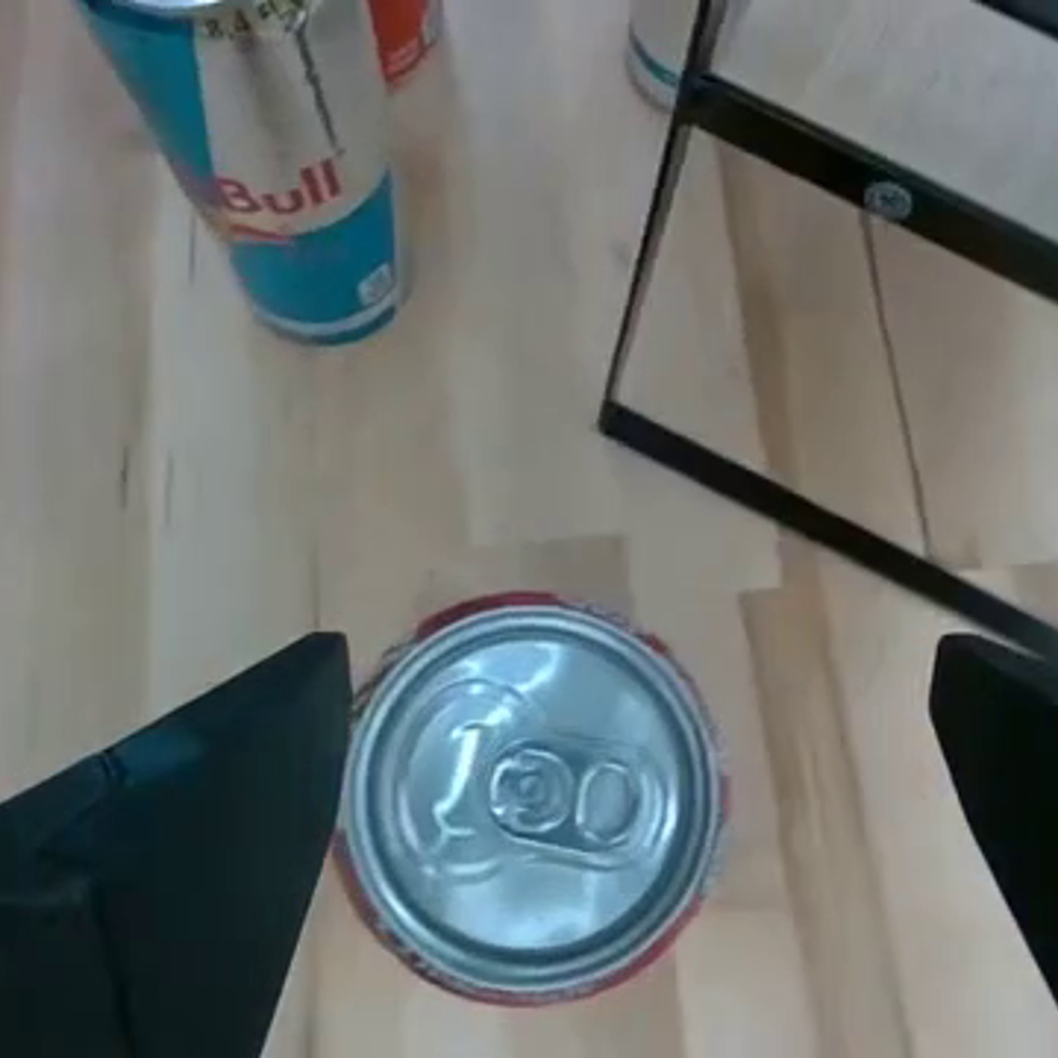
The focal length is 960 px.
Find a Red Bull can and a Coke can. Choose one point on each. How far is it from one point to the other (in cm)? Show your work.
Red Bull can: at (245, 72), depth ≈ 17.4 cm
Coke can: at (533, 809), depth ≈ 13.7 cm
Gap across the image ≈ 13.6 cm
Depth gap = 17.4 - 13.7 = 3.7 cm
Total distance = √(gap across the image² + depth gap²) = √(13.6² + 3.7²) = 14.1 cm
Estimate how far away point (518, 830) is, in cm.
13.6
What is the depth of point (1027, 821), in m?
0.089
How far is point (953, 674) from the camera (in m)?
0.103
